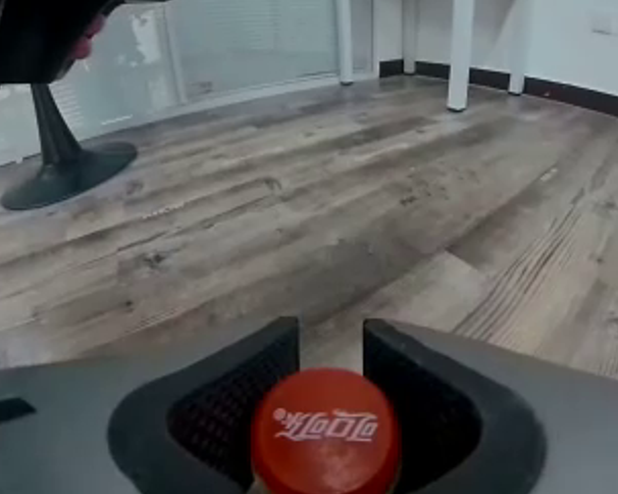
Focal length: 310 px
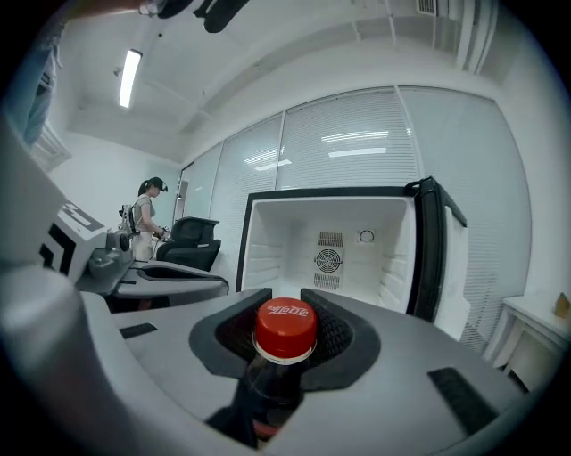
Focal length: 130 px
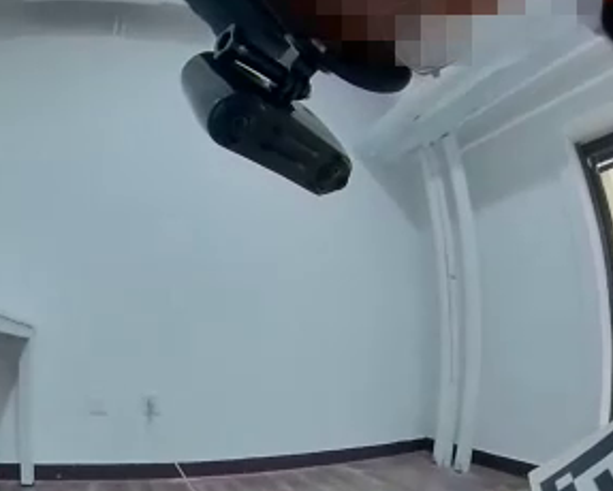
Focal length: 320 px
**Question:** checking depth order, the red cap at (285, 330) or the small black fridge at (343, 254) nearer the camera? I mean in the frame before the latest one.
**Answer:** It looks like the red cap is nearer.

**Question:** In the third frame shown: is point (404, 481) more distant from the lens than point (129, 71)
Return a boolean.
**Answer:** False

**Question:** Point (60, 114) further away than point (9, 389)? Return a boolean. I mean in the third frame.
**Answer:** True

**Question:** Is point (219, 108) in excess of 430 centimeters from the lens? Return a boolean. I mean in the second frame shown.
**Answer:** False

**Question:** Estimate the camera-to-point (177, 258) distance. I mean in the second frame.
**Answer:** It's 61.8 centimeters away.

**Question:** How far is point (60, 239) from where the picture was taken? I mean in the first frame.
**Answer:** About 52.4 centimeters.

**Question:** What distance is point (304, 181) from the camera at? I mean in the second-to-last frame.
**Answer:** The camera is 103.2 centimeters from point (304, 181).

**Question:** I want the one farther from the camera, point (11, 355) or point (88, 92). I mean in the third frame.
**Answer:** That would be point (88, 92).

